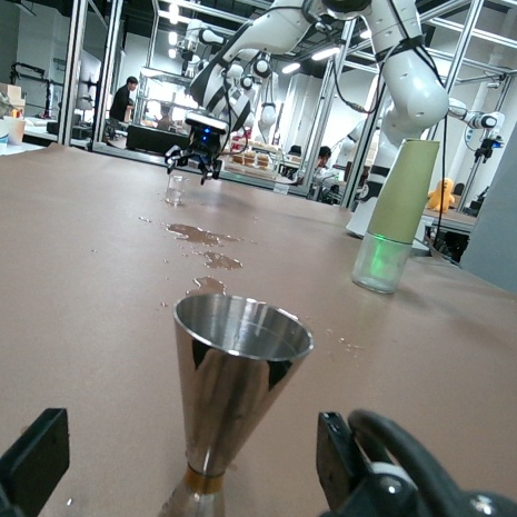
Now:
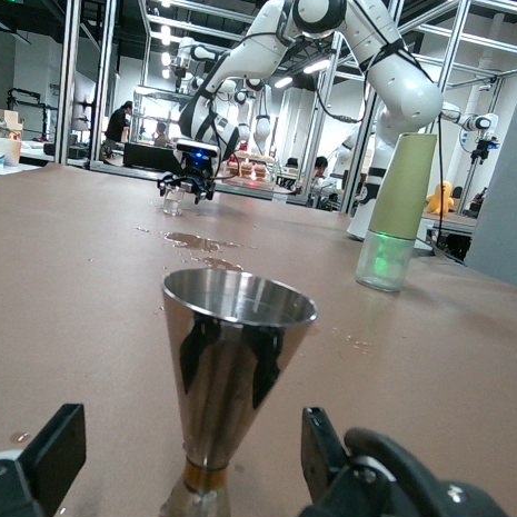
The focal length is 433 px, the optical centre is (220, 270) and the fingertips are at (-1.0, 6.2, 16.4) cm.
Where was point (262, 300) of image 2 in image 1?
[264, 325]
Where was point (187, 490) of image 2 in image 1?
[187, 492]
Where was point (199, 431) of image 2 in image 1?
[200, 442]
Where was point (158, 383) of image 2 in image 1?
[159, 381]
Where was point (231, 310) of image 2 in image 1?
[235, 333]
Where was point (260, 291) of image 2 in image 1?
[263, 317]
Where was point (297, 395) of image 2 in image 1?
[289, 396]
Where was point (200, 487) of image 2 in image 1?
[199, 490]
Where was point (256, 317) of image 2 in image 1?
[257, 342]
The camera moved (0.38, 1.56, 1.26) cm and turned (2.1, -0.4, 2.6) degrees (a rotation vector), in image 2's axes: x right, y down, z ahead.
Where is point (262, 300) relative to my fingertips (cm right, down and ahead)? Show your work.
In image 1: (264, 325)
Lens distortion: small
With the camera's turn undone = (264, 325) rotated by (-2.1, 0.4, -2.6) degrees = (270, 339)
Parallax in y = 339 - 300 = 39 px
Pixels from centre = 339 - 270 = 69 px
Depth = (focal length · move down - pixels from centre · move ahead) / parallax = (433 · 1.56 - 69 · 1.26) / 39 = (675.48 - 86.94) / 39 = 588.54 / 39 = 15.1 cm
Right of the camera = (x - centre x) · depth / focal length = (262 - 220) · 15.1 / 433 = 1.5 cm
Down from the camera = (y - centre y) · depth / focal length = (300 - 270) · 15.1 / 433 = 1.0 cm
Offset = (right, down, depth) - fingertips = (1.5, 1.0, 15.1) - (-1.0, 6.2, 16.4) = (2.5, -5.2, -1.3) cm
If I closed now, would that point be between the fingertips? no
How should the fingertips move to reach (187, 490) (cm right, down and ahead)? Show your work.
In image 1: (187, 492)
Lens distortion: small
With the camera's turn undone = (187, 492) rotated by (-2.1, 0.4, -2.6) degrees = (200, 514)
Parallax in y = 514 - 490 = 24 px
Pixels from centre = 514 - 270 = 244 px
Depth = (focal length · move down - pixels from centre · move ahead) / parallax = (433 · 1.56 - 244 · 1.26) / 24 = (675.48 - 307.44) / 24 = 368.04 / 24 = 15.3 cm
Right of the camera = (x - centre x) · depth / focal length = (187 - 220) · 15.3 / 433 = -1.2 cm
Down from the camera = (y - centre y) · depth / focal length = (490 - 270) · 15.3 / 433 = 7.8 cm
Offset = (right, down, depth) - fingertips = (-1.2, 7.8, 15.3) - (-1.0, 6.2, 16.4) = (-0.2, 1.6, -1.1) cm
If I closed now, would that point be between the fingertips? maybe
